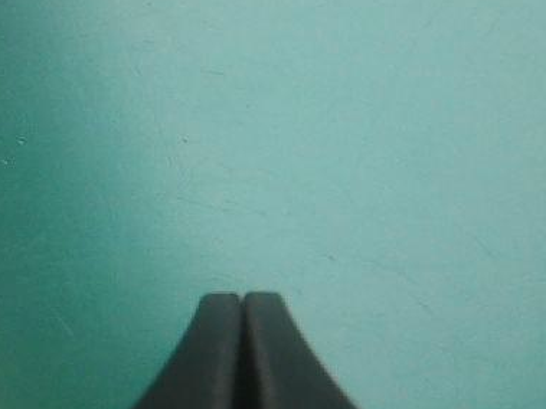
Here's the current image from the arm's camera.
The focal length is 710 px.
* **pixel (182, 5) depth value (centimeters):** 41.0
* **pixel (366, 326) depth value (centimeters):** 37.6
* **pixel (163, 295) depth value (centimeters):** 37.1
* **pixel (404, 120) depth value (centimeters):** 40.5
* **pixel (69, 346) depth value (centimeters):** 36.2
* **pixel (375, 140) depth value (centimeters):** 40.1
